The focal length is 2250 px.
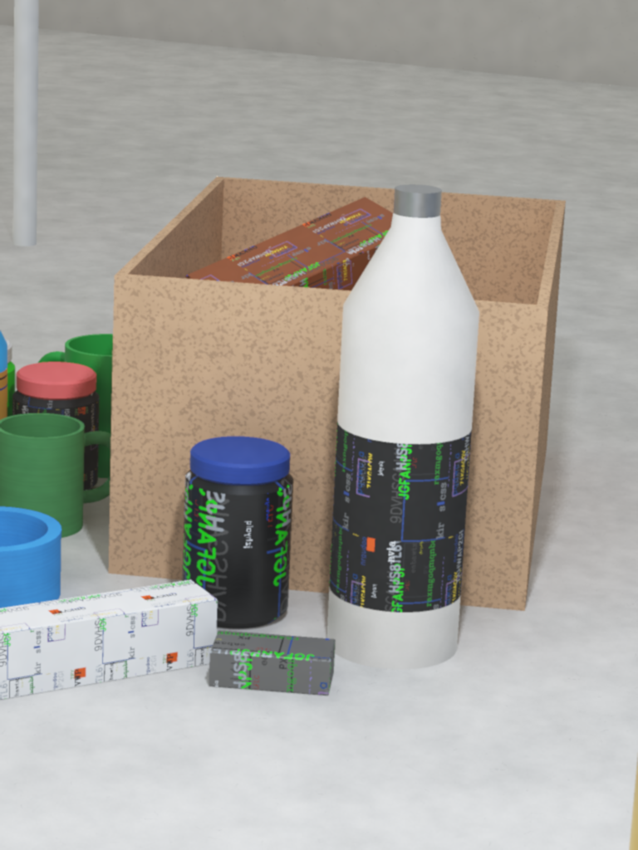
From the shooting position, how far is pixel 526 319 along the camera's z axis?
1529 millimetres

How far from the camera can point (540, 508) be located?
1809mm

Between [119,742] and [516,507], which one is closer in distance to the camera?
[119,742]

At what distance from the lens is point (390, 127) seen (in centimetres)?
364.1

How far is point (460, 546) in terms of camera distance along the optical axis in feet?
4.86

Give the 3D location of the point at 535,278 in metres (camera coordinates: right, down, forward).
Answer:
(0.185, -0.125, 1.920)

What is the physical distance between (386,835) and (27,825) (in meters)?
0.20

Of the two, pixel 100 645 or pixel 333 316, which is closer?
pixel 100 645

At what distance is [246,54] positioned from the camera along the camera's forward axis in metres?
4.44

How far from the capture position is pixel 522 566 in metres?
1.58

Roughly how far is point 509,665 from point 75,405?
44.9cm

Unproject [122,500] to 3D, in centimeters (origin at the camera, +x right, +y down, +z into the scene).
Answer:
(-14.0, 5.4, 160.6)

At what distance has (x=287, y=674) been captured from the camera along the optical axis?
4.681 ft

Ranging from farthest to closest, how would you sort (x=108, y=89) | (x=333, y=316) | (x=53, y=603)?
(x=108, y=89), (x=333, y=316), (x=53, y=603)

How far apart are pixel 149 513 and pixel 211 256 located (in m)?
0.36

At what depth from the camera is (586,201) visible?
309.8cm

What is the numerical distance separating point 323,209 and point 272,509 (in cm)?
48.5
